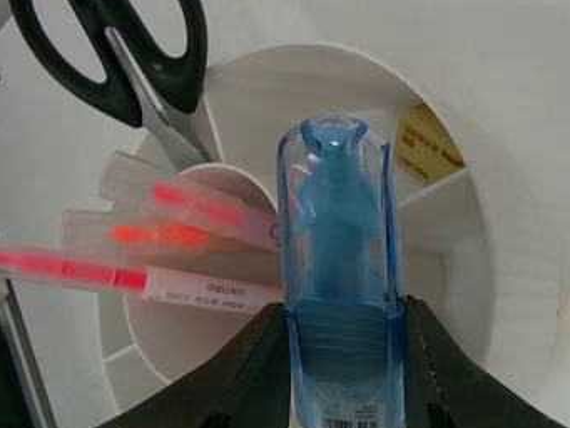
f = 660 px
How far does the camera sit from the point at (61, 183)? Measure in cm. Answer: 42.3 centimetres
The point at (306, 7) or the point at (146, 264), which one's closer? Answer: the point at (146, 264)
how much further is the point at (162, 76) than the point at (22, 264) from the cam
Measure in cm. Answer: 3.4 centimetres
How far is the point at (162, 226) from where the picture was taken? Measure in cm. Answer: 19.1 centimetres
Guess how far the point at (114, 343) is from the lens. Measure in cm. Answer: 23.8 centimetres
